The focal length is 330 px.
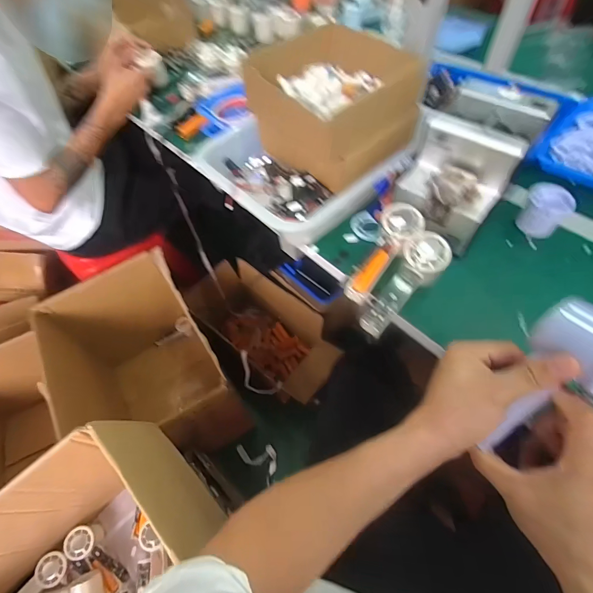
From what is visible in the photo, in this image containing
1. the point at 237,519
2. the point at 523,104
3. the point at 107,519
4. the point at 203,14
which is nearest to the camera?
the point at 237,519

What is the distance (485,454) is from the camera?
0.30m

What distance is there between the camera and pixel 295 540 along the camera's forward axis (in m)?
0.32

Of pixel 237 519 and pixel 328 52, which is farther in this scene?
pixel 328 52

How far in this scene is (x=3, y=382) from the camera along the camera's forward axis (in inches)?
41.20

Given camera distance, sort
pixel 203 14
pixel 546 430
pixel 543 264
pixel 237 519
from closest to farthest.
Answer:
pixel 546 430, pixel 237 519, pixel 543 264, pixel 203 14

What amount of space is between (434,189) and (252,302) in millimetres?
882

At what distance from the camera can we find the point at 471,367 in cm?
30.3

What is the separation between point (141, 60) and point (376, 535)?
1124mm

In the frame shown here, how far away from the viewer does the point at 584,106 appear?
0.66 m

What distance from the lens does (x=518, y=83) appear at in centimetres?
69.3

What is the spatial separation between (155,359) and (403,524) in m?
0.94

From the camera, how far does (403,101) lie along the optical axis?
46.7cm

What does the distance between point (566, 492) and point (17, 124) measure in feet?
3.09

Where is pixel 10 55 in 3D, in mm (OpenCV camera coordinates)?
(-549, -463, 639)

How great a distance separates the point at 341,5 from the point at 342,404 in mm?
1071

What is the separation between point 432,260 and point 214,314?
0.92 m

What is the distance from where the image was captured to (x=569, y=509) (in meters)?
0.26

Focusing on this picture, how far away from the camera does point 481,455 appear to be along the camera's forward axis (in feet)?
0.99

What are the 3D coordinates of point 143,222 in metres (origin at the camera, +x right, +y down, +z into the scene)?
(-0.453, -0.218, 0.986)

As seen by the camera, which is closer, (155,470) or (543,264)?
(543,264)

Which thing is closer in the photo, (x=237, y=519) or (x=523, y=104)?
(x=237, y=519)

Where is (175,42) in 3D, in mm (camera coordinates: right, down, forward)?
(-333, -699, 917)
